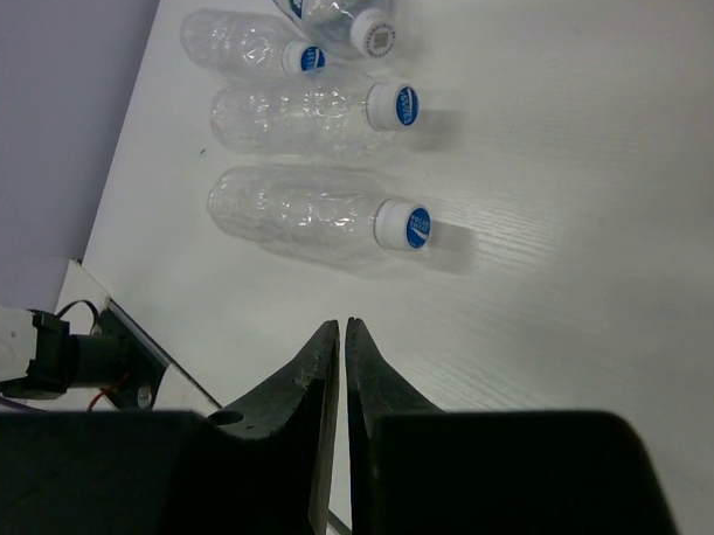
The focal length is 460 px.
[INFO] farther target (point [657, 332], point [257, 257]): point [257, 257]
[INFO] lens-to-point [531, 11] distance (centimeters): 28.7
[INFO] range point [257, 257] to point [657, 332] (centimeters): 32.3
[INFO] deeper object, point [43, 279] vs point [275, 189]: point [43, 279]
